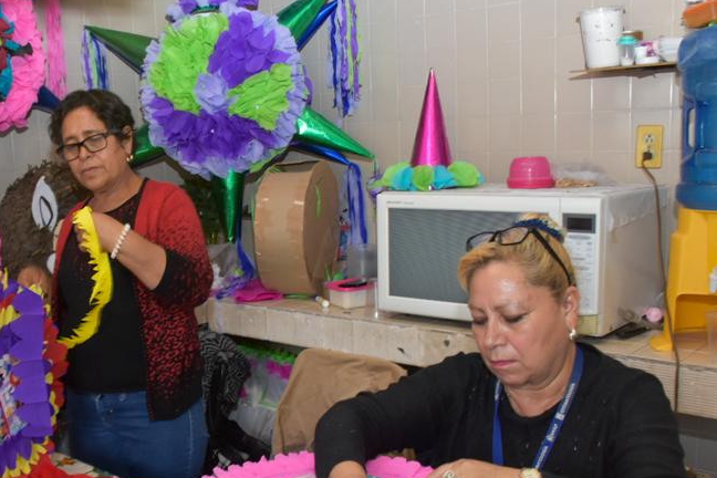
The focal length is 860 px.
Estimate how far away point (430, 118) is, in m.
3.059
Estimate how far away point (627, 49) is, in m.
2.720
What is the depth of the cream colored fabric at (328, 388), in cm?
242.0
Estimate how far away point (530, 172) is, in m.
2.785
